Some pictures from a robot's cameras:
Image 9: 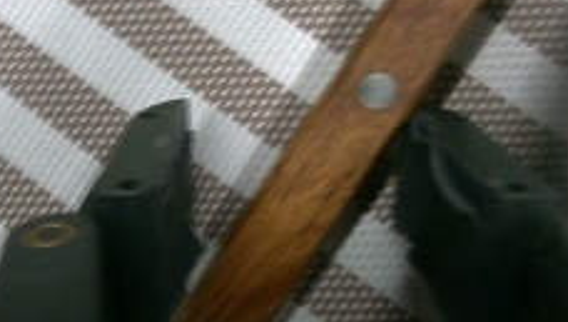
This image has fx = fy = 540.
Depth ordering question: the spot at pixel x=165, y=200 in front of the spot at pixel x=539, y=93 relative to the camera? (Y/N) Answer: Y
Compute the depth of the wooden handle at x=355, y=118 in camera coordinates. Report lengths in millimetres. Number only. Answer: 94
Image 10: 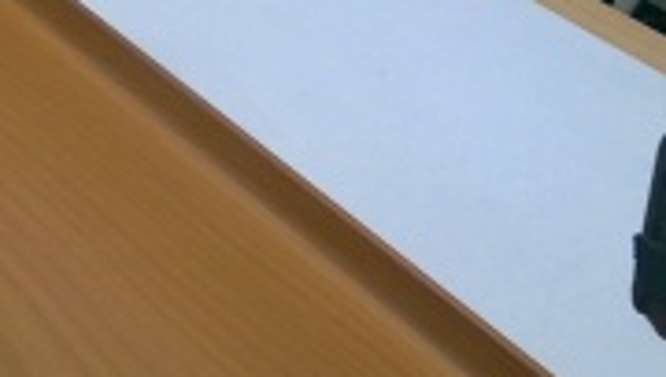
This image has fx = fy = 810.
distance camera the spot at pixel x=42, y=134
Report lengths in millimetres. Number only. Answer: 218
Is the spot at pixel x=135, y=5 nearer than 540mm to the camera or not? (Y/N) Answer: Y
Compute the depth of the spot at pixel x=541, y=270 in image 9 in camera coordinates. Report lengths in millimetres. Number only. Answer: 71
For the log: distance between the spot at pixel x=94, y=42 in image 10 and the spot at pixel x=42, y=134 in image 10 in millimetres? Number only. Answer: 44
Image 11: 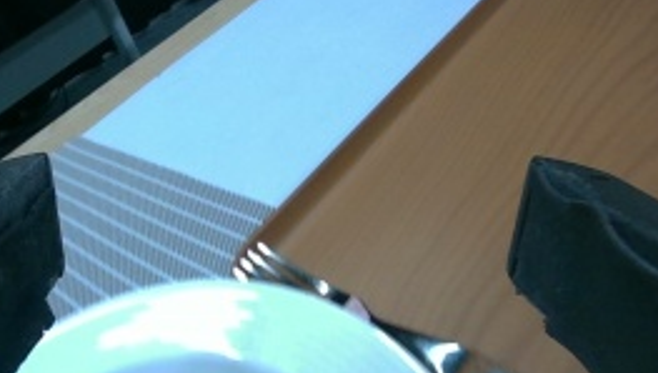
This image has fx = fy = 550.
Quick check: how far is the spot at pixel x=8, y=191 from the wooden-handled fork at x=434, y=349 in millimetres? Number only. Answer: 146
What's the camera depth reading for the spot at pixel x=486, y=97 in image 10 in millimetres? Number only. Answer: 322
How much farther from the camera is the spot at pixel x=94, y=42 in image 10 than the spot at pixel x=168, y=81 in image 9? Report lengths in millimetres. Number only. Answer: 139
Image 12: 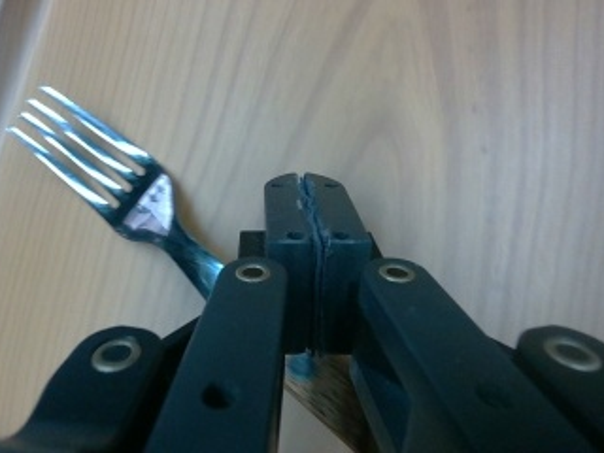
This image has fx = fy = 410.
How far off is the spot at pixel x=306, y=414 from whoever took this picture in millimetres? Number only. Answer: 92
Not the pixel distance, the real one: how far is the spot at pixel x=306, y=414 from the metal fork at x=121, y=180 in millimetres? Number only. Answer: 90
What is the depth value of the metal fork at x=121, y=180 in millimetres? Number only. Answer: 128
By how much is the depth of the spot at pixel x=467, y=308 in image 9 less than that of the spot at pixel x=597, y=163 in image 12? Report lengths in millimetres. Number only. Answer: 28
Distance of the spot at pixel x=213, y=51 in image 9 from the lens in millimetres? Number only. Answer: 109
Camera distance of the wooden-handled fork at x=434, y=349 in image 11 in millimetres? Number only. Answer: 185
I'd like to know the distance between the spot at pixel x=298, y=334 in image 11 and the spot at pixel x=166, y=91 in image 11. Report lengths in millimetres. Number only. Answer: 301
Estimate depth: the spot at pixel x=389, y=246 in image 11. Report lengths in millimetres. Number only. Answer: 246
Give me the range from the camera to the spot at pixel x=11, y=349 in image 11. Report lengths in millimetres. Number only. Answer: 75
